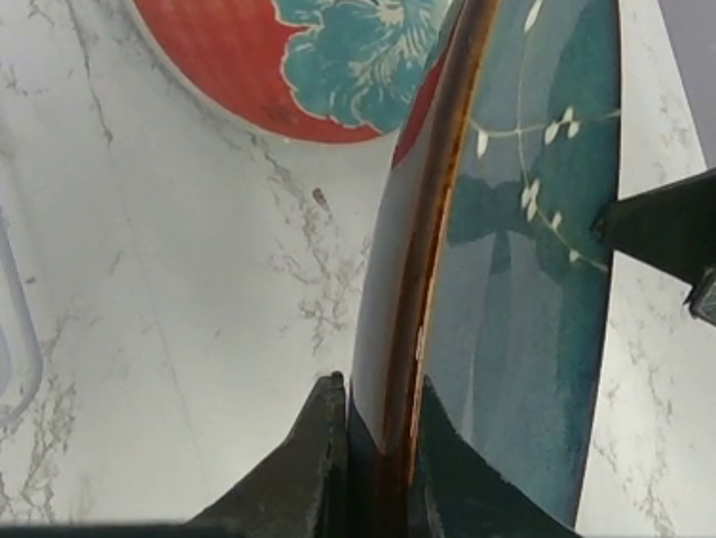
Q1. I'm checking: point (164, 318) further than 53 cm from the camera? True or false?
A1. False.

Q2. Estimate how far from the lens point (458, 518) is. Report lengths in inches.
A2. 3.1 in.

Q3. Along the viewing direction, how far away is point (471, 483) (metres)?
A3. 0.089 m.

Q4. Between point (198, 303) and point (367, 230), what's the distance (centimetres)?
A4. 11.6 cm.

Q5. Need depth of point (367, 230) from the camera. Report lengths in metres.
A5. 0.453 m.

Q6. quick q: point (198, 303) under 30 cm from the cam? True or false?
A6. False.

